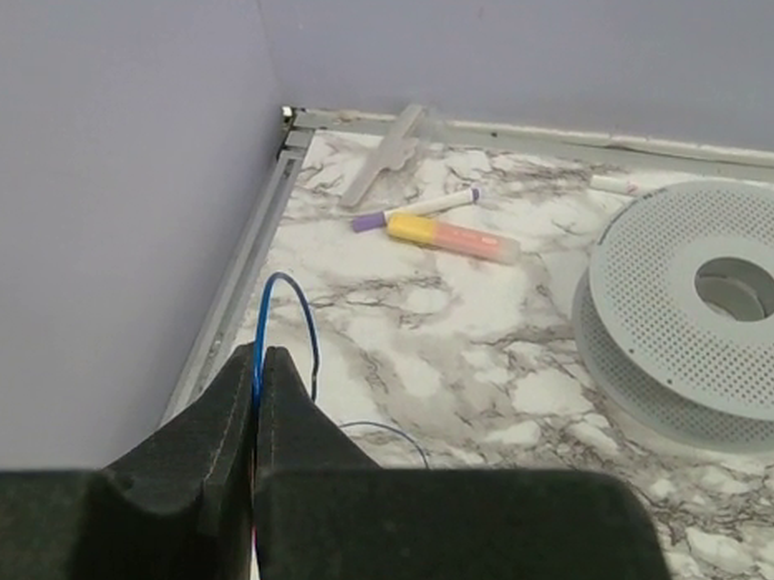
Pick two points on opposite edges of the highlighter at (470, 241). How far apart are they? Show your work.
True size ≈ 11.9 cm
Edges: (388, 222), (518, 253)
Size in pixels = √((518 − 388)² + (253 − 222)²) = 134 px
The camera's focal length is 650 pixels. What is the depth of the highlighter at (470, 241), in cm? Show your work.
Distance = focal length × true size ÷ size in pixels = 650 × 11.9 ÷ 134 = 57.7 cm
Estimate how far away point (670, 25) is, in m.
0.535
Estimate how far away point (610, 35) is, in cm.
55.8
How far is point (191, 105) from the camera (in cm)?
54.6
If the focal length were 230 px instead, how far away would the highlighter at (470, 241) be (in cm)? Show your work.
Distance = focal length × true size ÷ size in pixels = 230 × 11.9 ÷ 134 = 20.4 cm
